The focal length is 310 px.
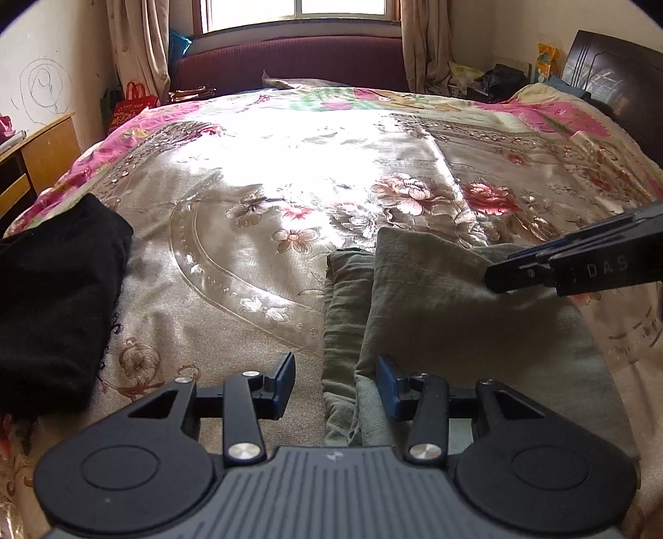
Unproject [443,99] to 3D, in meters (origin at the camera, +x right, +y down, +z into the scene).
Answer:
(0.418, -0.720, 0.967)

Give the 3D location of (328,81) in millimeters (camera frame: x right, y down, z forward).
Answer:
(-34, -1307, 1647)

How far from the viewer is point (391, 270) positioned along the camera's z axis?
0.16 metres

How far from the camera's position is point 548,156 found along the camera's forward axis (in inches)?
22.86

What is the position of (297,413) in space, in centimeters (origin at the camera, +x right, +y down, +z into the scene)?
(-2.2, 7.6, 17.6)

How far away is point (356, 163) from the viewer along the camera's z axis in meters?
0.45

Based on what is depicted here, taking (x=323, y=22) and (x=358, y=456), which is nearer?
(x=358, y=456)

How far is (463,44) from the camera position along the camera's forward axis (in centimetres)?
156.1

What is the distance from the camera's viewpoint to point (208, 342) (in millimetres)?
209

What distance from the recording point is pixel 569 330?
0.503ft

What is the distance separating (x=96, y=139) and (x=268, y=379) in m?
2.50

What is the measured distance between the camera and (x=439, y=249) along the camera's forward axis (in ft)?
0.54

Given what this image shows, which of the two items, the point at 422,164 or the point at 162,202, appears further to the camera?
the point at 422,164

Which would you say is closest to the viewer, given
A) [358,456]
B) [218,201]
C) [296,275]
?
[358,456]

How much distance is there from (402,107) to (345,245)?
734 millimetres

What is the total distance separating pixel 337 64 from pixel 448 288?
2.11 meters

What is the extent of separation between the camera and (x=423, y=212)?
0.35 metres

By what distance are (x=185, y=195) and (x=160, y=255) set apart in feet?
0.35

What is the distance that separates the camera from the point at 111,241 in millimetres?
253

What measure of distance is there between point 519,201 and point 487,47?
2197 mm

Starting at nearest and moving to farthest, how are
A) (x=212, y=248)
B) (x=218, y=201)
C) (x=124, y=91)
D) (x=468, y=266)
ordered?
1. (x=468, y=266)
2. (x=212, y=248)
3. (x=218, y=201)
4. (x=124, y=91)

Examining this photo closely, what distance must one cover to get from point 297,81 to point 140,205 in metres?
1.72

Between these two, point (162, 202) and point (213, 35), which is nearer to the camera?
point (162, 202)
